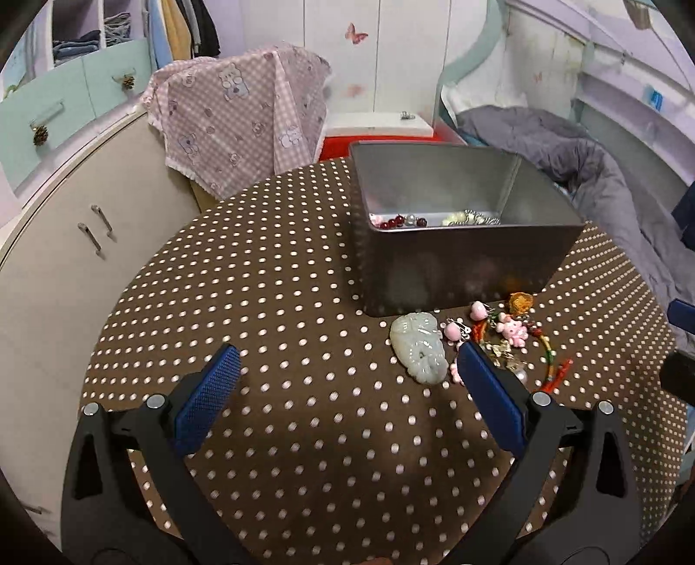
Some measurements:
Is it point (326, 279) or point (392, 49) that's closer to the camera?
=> point (326, 279)
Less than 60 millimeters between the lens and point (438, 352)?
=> no
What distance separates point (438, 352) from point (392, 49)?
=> 1600 millimeters
